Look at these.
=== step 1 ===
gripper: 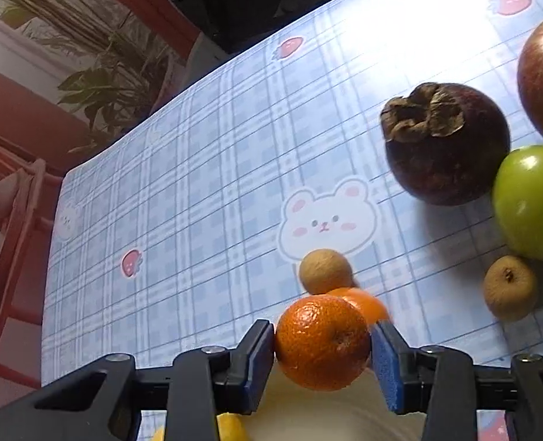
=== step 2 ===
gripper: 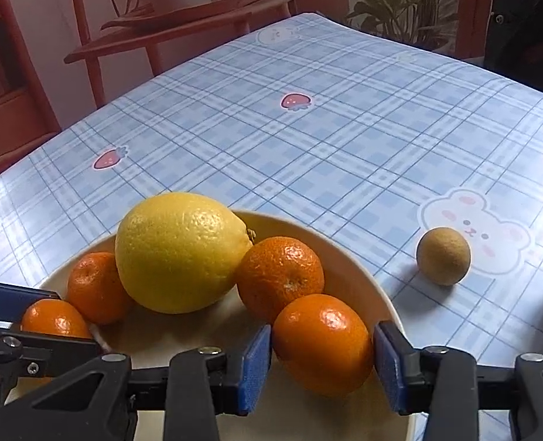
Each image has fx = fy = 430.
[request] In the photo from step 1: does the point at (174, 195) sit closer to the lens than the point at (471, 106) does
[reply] No
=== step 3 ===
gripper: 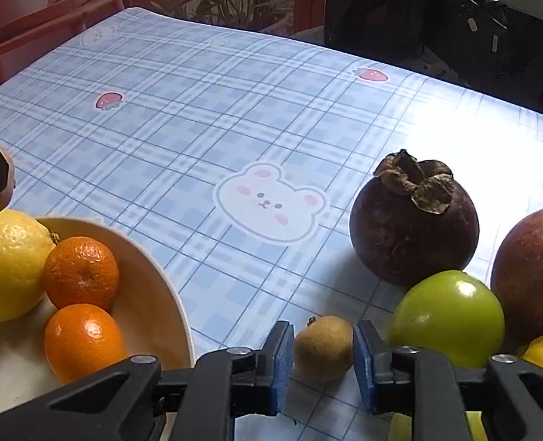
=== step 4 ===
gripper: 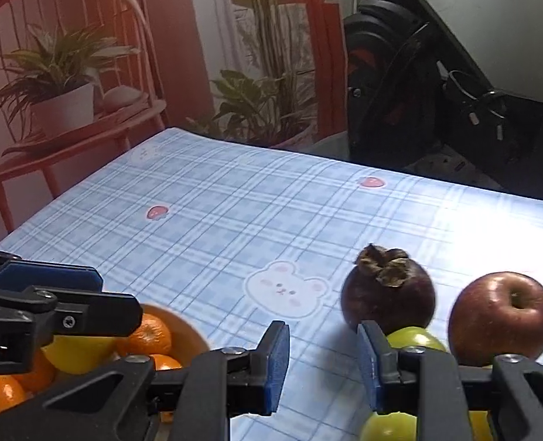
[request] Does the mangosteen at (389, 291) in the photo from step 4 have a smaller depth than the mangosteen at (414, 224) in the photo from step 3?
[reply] No
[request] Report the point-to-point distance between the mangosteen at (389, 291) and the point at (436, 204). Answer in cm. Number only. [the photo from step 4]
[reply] 17.7
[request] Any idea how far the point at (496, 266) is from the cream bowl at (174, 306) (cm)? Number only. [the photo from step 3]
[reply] 13.6
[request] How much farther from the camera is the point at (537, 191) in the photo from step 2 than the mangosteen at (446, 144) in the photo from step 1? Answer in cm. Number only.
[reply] 5.3
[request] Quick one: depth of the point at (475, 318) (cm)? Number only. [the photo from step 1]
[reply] 19.2
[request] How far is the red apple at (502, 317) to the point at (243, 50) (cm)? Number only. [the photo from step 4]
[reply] 90.7
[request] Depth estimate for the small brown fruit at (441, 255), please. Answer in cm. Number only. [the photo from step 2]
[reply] 18.6
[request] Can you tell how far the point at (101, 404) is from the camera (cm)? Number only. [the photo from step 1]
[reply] 6.9
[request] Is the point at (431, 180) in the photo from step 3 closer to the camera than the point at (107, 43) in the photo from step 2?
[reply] Yes
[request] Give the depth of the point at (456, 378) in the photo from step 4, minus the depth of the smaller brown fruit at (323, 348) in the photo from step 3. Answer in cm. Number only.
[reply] -6.7
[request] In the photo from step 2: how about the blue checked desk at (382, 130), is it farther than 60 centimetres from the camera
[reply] No
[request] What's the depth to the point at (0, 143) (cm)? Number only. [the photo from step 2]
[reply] 77.3
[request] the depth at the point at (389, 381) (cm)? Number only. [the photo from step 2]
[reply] 10.7
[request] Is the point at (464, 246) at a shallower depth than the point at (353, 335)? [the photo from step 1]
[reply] No
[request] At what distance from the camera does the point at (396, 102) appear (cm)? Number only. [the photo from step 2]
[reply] 32.2
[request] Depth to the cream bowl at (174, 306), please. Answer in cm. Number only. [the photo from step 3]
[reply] 17.2
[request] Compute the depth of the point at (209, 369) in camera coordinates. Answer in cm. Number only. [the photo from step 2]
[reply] 9.5
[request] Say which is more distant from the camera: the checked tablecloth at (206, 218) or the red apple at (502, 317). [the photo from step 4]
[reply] checked tablecloth
